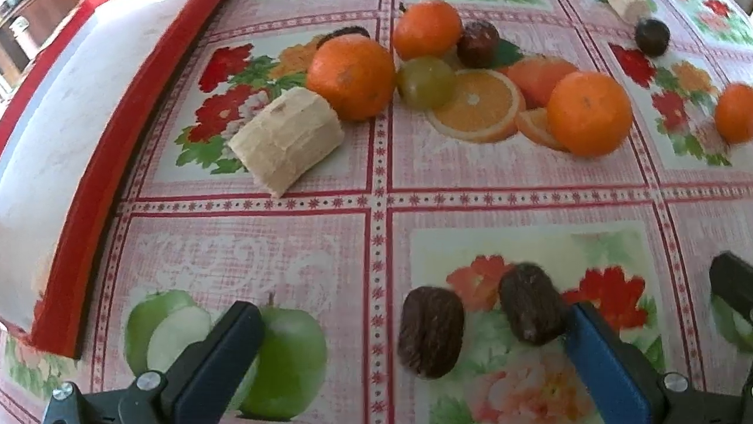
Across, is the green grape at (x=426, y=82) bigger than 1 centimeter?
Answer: yes
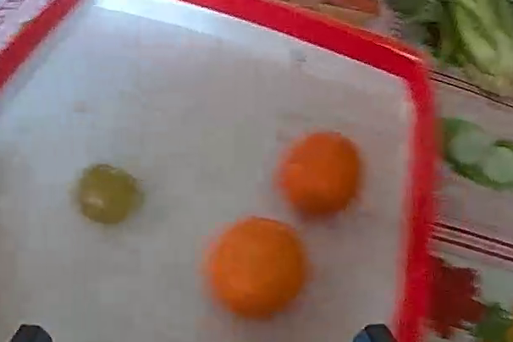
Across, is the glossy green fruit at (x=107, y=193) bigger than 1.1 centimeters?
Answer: yes
